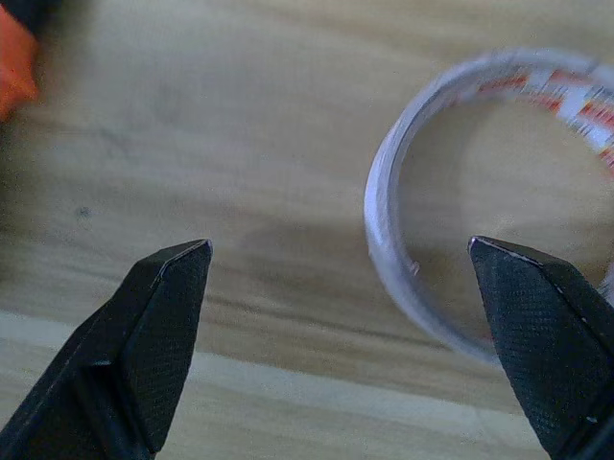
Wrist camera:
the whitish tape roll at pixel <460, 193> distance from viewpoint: 12.0 cm
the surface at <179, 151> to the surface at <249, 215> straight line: 3.1 cm
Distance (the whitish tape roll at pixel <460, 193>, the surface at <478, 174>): 0.9 cm
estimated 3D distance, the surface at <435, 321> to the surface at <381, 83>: 7.7 cm
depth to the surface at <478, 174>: 12.1 cm
